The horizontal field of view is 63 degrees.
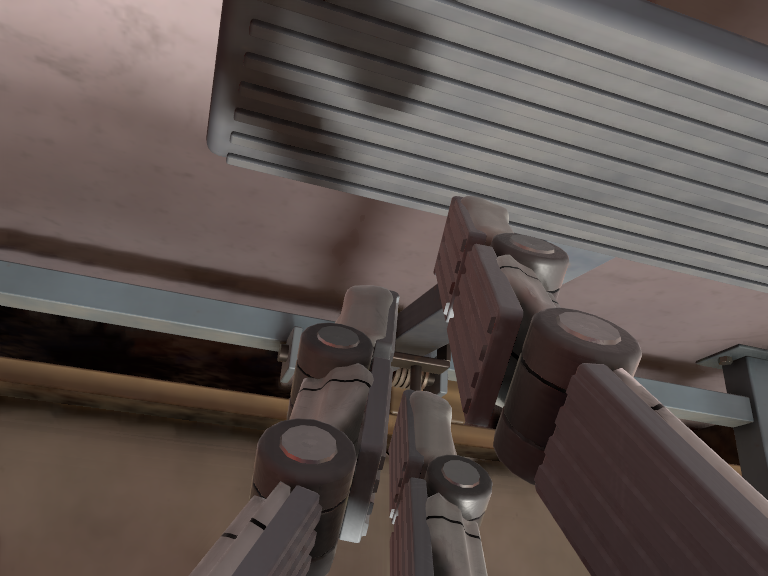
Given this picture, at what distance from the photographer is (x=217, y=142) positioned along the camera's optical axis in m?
0.212

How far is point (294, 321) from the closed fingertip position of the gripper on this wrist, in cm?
45.5

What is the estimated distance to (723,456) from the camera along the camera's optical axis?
1.016m

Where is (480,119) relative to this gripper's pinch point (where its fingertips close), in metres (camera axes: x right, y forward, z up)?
(0.025, 0.047, 0.069)

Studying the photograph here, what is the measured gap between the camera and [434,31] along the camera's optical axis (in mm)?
165

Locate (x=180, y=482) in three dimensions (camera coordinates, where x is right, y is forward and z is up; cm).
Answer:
(-19.3, 59.7, -18.4)

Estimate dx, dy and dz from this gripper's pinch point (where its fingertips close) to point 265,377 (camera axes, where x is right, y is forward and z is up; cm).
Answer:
(-18.6, 82.0, -12.0)

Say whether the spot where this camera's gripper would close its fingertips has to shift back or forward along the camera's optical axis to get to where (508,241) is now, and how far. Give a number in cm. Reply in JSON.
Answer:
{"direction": "back", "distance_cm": 2.9}

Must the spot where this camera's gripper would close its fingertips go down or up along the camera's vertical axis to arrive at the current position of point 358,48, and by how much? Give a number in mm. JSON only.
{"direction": "up", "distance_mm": 83}

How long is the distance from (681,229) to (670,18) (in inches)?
3.72

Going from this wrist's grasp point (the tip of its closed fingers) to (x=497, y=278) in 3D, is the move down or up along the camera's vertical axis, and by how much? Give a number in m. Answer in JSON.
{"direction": "up", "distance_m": 0.019}

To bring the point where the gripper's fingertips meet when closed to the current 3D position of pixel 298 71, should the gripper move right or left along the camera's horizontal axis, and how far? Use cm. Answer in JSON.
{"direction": "left", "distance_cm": 2.9}

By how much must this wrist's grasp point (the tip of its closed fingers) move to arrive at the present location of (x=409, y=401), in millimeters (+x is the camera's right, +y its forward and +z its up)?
(2, 18, -12)

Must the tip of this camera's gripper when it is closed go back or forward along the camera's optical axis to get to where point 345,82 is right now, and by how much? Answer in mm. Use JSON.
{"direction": "forward", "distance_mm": 36}

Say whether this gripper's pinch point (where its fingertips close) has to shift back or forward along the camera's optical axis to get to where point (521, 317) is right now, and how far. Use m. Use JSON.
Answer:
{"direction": "back", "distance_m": 0.057}

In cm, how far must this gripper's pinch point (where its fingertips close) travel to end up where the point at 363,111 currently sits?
8.7

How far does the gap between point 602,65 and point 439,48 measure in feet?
0.145

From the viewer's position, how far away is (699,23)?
0.561 ft

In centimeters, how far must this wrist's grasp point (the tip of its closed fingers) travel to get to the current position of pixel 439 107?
8.5

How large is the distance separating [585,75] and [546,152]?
3.4 centimetres
